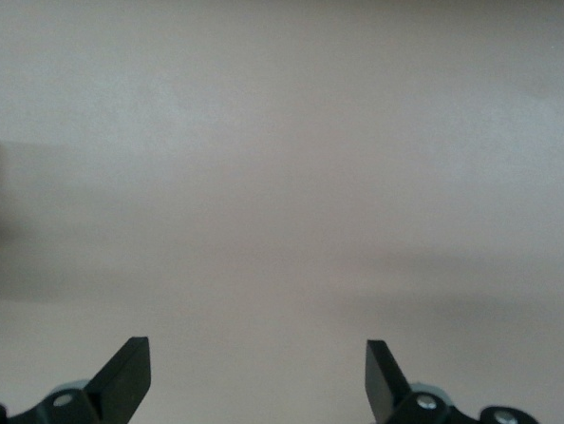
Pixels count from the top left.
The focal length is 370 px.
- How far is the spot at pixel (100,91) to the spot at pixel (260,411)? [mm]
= 567
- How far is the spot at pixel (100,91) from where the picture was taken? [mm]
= 557
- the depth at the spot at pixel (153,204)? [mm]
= 572
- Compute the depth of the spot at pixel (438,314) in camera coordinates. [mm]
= 571
